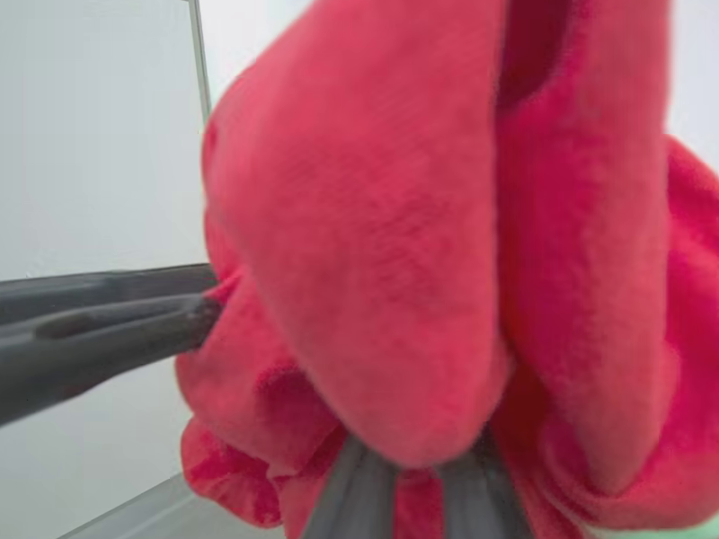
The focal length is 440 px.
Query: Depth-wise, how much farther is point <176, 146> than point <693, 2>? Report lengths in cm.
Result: 40.8 cm
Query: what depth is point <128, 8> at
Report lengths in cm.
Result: 75.7 cm
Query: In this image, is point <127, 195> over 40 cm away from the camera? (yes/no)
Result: Yes
